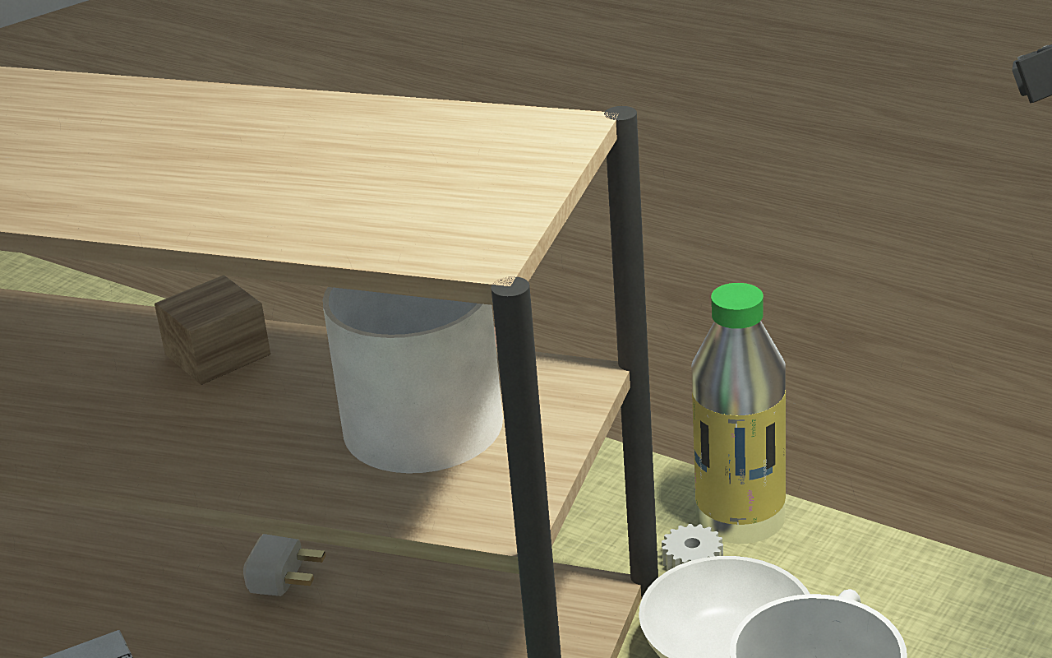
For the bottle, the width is 5.4 cm.
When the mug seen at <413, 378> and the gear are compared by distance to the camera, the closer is the mug.
